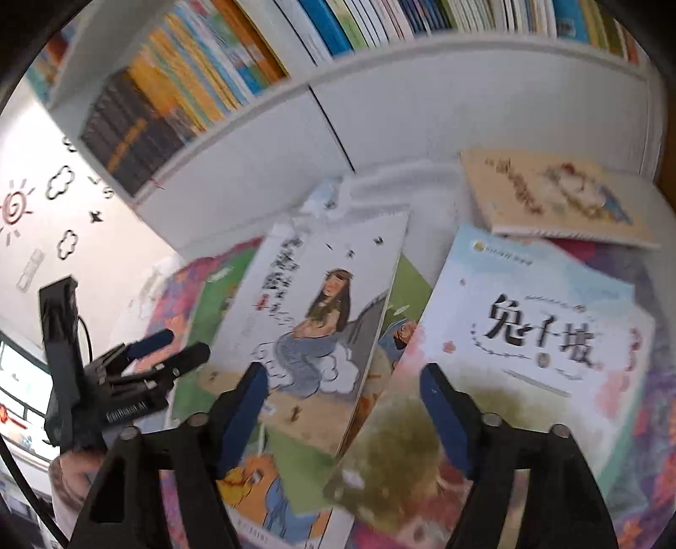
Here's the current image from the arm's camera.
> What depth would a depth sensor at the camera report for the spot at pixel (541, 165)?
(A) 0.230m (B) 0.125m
A
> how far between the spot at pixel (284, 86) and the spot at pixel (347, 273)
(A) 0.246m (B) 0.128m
A
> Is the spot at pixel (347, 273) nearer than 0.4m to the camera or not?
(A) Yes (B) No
A
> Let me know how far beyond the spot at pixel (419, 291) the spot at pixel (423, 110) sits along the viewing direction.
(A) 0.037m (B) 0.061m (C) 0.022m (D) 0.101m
A
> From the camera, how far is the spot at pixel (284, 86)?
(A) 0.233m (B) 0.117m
A
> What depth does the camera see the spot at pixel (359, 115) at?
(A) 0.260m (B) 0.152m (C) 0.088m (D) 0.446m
A
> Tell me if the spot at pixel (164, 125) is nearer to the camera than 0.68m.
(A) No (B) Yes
B
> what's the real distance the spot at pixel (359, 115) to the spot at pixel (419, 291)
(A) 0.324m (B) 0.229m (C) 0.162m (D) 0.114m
B
